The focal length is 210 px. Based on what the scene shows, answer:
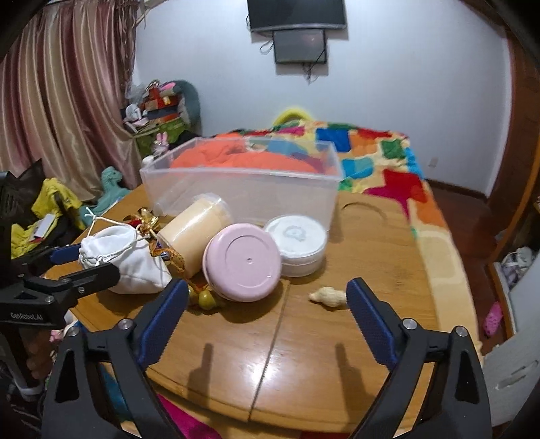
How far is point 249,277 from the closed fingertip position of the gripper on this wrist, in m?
0.024

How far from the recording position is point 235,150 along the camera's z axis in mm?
360

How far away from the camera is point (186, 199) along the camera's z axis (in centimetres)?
25.7

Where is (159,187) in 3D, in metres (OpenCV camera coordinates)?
(-0.143, -0.049, 0.251)

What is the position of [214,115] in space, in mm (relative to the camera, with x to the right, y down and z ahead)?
(-476, -1009, 1720)

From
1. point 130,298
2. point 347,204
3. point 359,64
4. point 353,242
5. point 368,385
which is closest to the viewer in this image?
point 368,385

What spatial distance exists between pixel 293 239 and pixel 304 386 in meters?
0.129

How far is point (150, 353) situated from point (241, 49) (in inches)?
75.48

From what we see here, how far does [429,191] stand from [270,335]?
669 mm

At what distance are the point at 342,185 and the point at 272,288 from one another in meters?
0.548

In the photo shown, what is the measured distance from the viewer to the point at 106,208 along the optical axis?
1380 millimetres

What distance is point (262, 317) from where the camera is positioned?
16.0 cm

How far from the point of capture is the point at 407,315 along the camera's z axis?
0.486 feet

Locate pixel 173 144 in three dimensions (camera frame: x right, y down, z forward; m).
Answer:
(-0.578, -0.502, 1.145)

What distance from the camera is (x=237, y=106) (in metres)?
1.621

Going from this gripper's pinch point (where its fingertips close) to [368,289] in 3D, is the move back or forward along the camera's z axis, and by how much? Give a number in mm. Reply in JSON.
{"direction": "back", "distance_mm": 39}

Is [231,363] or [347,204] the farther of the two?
[347,204]

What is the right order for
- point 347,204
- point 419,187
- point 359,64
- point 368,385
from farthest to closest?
point 359,64 → point 419,187 → point 347,204 → point 368,385

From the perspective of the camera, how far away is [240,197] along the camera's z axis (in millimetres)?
239

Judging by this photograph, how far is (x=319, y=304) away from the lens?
0.170m

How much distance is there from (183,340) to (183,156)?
29.4 cm

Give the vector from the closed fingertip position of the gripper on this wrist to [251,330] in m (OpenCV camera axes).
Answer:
(-0.012, 0.048, 0.022)

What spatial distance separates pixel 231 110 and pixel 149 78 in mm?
1064

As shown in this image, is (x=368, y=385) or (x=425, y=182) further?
(x=425, y=182)

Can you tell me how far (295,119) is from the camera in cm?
156.2

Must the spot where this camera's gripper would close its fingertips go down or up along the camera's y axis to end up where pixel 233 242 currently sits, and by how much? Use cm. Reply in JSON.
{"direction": "up", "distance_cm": 2.3}

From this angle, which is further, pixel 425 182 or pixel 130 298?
pixel 425 182
